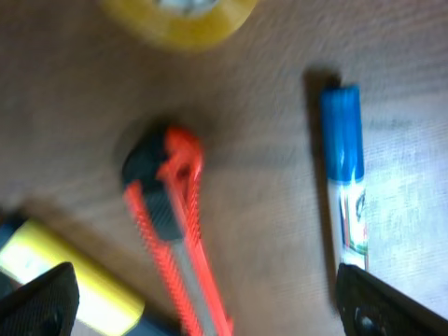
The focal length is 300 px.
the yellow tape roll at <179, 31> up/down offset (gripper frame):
7cm up
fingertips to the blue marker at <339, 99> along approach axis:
4cm
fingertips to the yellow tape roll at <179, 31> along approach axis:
4cm
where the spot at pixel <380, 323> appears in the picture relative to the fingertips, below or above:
below
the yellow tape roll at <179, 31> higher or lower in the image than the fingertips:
higher
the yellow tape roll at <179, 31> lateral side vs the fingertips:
left
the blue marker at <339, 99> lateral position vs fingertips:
5cm to the right
